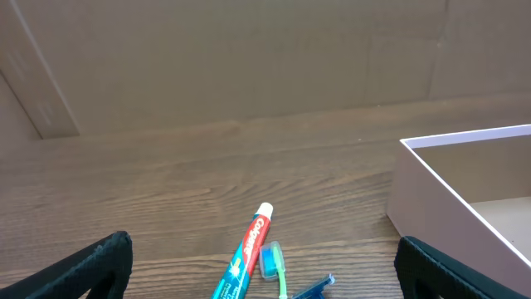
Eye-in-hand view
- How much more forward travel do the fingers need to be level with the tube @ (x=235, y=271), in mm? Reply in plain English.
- The approach-axis offset between the TCP and the tube @ (x=235, y=271) is 111mm.
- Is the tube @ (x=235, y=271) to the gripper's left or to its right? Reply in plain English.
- Measured against the claw, the tube @ (x=235, y=271) lies left.
